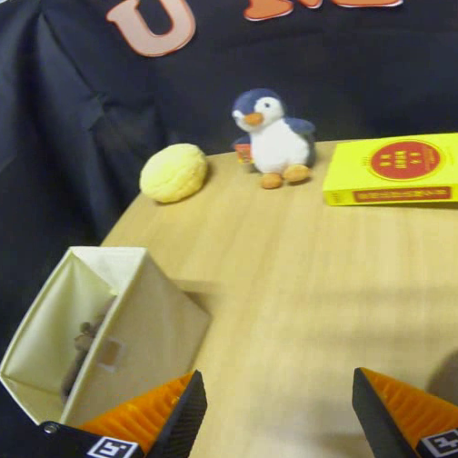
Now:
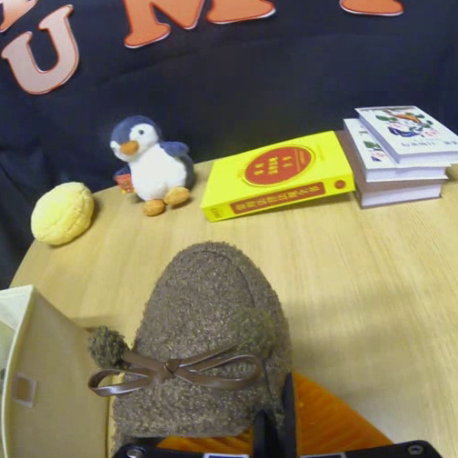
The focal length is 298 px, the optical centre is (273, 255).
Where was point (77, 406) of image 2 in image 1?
[157, 372]
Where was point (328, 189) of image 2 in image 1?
[455, 195]
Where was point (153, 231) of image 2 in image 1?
[267, 204]
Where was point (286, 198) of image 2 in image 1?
[411, 196]
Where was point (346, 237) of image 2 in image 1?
out of view
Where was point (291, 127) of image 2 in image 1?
[416, 120]
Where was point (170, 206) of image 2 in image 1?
[287, 182]
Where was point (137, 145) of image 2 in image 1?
[262, 118]
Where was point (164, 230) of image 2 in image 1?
[279, 205]
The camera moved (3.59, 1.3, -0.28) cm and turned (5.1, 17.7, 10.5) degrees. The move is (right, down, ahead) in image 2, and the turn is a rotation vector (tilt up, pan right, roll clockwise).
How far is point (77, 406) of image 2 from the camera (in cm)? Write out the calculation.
Same point in image 1: (157, 372)
Lens distortion: too large to triangulate
Depth by eye ≈ 23.8 cm
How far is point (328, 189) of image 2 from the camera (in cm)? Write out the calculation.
Same point in image 1: (455, 195)
Lens distortion: too large to triangulate
Depth by eye ≈ 46.3 cm
